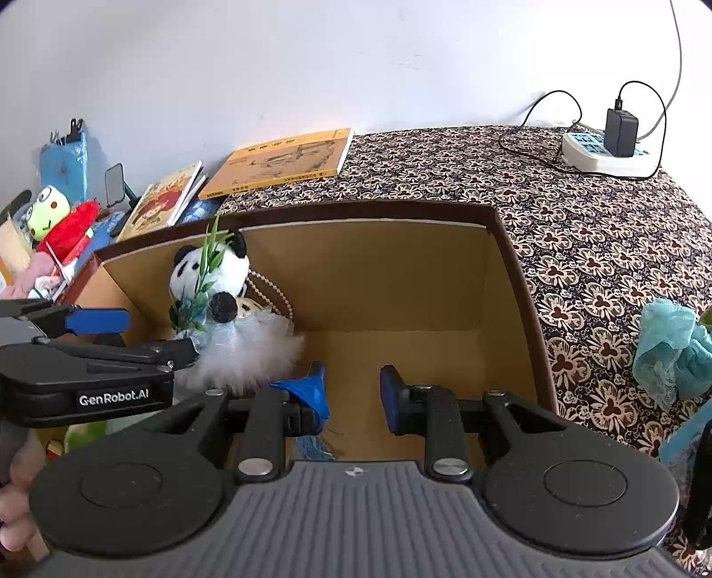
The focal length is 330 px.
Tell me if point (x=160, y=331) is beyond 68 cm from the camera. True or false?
False

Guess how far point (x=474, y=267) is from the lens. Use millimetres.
~201 mm

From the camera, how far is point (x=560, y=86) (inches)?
~17.7 in

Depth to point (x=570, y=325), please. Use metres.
~0.231 m

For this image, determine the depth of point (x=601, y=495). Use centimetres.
~3.9 cm

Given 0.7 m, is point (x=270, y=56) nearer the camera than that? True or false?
True

